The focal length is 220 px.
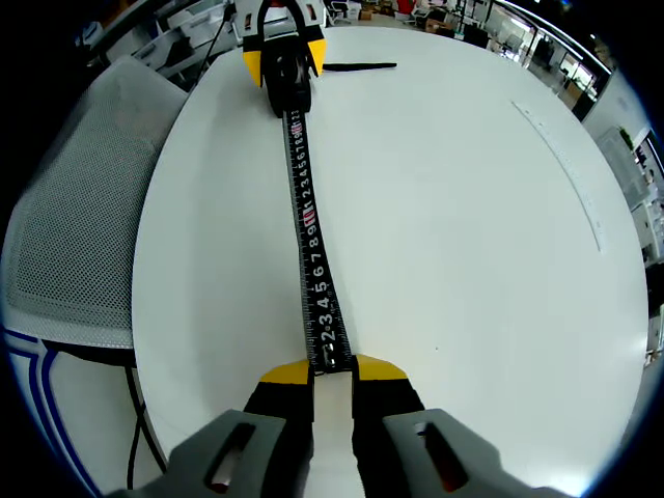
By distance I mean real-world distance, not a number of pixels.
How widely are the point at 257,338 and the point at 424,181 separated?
6.84 inches

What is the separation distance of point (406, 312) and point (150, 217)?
256 millimetres

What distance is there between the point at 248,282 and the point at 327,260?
2.26 inches

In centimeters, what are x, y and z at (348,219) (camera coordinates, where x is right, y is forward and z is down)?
(0.9, 15.4, -2.7)

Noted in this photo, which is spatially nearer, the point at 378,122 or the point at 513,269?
the point at 513,269

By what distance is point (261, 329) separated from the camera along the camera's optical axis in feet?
0.437

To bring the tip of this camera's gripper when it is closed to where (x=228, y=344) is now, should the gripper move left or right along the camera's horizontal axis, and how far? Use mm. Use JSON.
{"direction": "left", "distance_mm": 78}

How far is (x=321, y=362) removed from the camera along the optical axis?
0.372 ft

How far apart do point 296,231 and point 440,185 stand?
0.123m

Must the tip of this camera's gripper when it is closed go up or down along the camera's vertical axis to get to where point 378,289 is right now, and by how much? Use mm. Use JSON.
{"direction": "up", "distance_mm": 40}

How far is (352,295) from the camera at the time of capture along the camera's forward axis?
138 mm

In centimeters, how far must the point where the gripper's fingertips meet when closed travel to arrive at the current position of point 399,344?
3.7

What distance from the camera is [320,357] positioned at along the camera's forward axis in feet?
0.377

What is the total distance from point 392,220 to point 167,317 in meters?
0.195

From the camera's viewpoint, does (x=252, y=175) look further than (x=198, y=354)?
Yes

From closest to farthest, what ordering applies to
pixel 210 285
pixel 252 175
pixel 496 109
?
pixel 210 285, pixel 252 175, pixel 496 109

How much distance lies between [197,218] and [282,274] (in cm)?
9.8

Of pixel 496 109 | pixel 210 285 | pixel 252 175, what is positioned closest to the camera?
pixel 210 285

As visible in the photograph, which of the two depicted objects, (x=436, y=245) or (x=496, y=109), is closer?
(x=436, y=245)

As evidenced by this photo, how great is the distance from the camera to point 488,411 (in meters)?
0.104

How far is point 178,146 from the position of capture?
0.660 feet

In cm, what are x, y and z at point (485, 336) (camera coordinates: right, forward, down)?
(10.7, 12.3, 5.7)

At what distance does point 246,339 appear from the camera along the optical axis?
0.131 m

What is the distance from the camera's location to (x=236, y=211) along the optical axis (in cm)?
16.2

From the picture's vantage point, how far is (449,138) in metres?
0.180

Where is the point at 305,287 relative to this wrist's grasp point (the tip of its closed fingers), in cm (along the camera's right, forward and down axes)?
(-2.3, 0.9, -4.2)

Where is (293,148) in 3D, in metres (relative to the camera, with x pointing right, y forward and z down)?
(-0.036, 0.170, -0.093)
